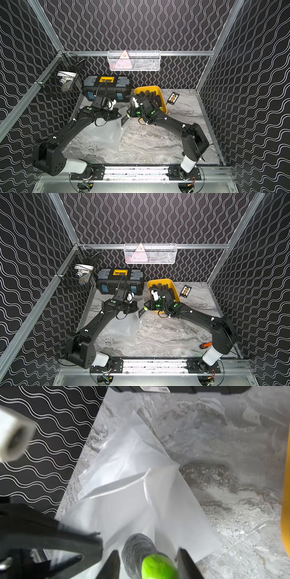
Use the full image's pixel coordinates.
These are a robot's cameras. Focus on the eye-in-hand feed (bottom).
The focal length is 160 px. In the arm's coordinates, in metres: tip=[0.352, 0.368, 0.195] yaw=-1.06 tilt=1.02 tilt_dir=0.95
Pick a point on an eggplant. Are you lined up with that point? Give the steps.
Eggplant: at (159, 575)
Spot straight below the gripper: (223, 551)
Error right in the image ≈ 0.010 m (measured in the arm's xy plane; from this camera angle, the point appears left of the landing spot)
Error up in the image ≈ -0.006 m
Image right, in the arm's axes = (cos(yaw), sin(yaw)) = (cos(-1.06), sin(-1.06)) = (0.489, -0.872)
Image up, in the arm's axes = (-sin(yaw), cos(yaw)) = (0.872, 0.489)
Move = error right × image right + error up × image up = 0.010 × (0.489, -0.872) + (-0.006) × (0.872, 0.489) = (0.000, -0.012) m
Target = tip + move = (0.352, 0.368) + (0.000, -0.012) = (0.352, 0.356) m
Length of the move = √(0.000² + (-0.012)²) = 0.012 m
Lined up (within 0.02 m)? 0.012 < 0.02, so yes
